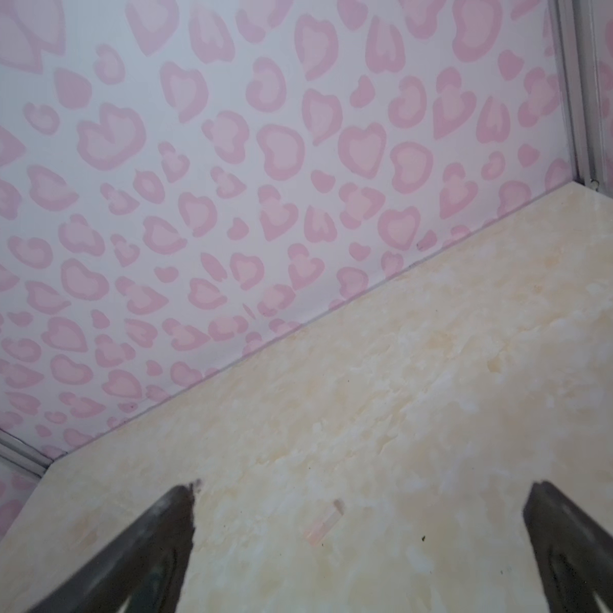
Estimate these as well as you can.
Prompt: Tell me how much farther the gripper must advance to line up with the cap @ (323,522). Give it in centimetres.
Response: 15.0cm

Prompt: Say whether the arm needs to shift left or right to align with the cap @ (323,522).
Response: Left

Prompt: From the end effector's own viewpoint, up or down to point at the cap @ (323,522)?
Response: Down

